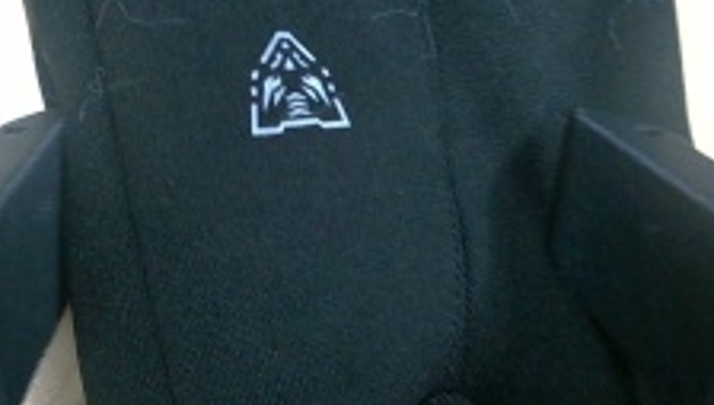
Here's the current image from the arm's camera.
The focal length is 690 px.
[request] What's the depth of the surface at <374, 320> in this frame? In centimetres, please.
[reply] 9.0 centimetres
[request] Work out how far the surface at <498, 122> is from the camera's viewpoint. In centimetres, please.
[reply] 10.4 centimetres
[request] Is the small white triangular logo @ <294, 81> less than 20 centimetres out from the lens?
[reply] yes
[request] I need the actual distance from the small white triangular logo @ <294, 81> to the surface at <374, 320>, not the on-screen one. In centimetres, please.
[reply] 3.4 centimetres
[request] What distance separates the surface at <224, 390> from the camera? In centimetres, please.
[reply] 8.4 centimetres
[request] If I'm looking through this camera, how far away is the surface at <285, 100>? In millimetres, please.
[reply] 95 millimetres
